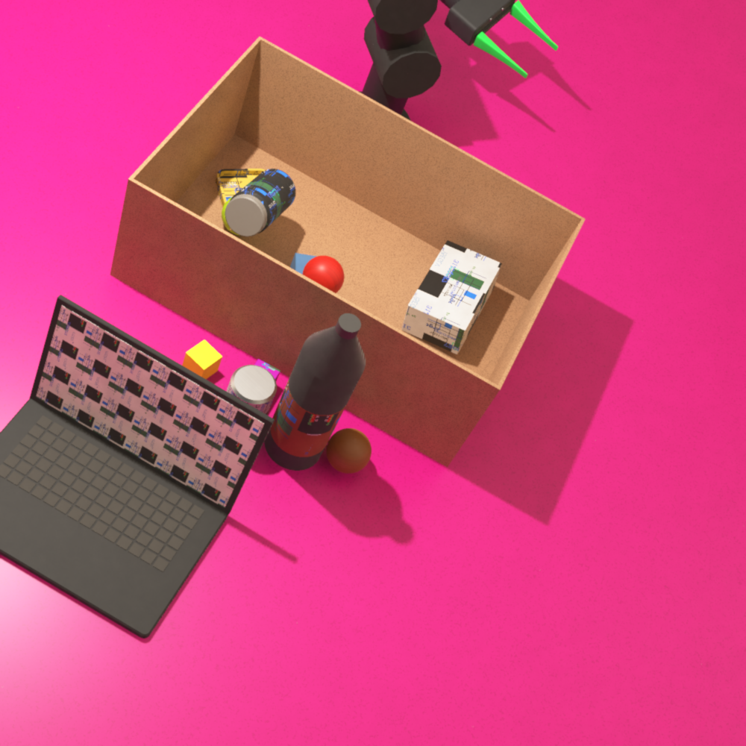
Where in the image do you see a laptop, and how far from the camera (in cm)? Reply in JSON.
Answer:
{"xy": [119, 469], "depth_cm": 169.8}

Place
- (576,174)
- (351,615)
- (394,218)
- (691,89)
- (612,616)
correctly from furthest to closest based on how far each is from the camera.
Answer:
(691,89) > (576,174) > (394,218) > (612,616) > (351,615)

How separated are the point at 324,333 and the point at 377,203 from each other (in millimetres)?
563

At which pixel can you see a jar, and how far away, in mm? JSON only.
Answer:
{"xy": [260, 202], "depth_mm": 1849}

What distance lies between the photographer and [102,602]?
5.201ft

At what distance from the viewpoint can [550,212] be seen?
77.37 inches

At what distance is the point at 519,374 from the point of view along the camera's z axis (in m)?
2.022

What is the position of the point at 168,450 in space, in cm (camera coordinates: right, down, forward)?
(-28.1, 10.7, 168.0)

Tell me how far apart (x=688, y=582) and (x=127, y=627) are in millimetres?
858

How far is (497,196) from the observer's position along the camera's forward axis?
1.987m

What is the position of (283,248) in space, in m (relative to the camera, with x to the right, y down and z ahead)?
(-0.147, -0.207, 2.024)

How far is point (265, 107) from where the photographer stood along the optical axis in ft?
6.772

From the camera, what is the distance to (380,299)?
202.2 cm

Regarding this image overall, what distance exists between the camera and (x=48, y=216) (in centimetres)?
192.3

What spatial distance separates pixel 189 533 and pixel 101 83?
87.2cm

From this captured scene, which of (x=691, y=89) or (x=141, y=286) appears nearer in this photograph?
(x=141, y=286)

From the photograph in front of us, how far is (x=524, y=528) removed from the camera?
72.99 inches

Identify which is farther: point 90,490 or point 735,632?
point 735,632

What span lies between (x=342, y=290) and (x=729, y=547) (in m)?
0.745
